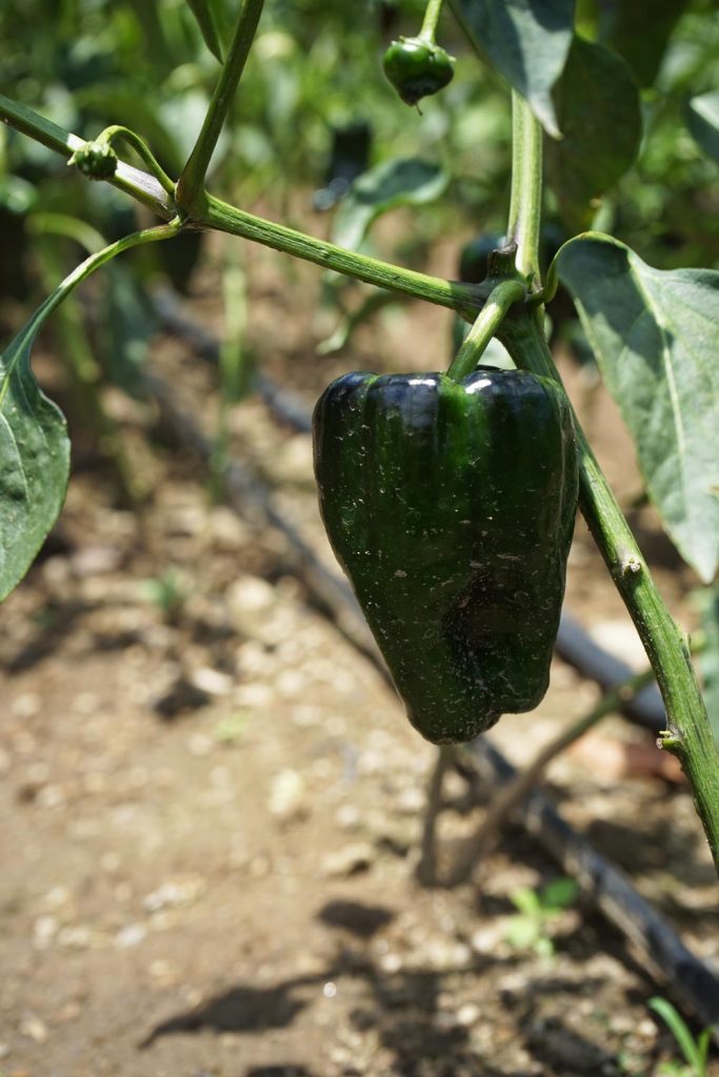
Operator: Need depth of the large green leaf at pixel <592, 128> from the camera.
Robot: 56.4 cm
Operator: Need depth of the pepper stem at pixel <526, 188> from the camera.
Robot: 48.8 cm
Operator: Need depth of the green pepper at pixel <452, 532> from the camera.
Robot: 47.2 cm
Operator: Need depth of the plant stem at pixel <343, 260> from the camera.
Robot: 46.0 cm
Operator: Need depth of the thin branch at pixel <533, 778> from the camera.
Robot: 74.1 cm
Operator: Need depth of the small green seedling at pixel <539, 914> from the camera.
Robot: 75.3 cm
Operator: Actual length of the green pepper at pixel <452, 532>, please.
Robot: 10.1 cm
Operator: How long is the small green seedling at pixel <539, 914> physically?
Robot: 3.8 cm
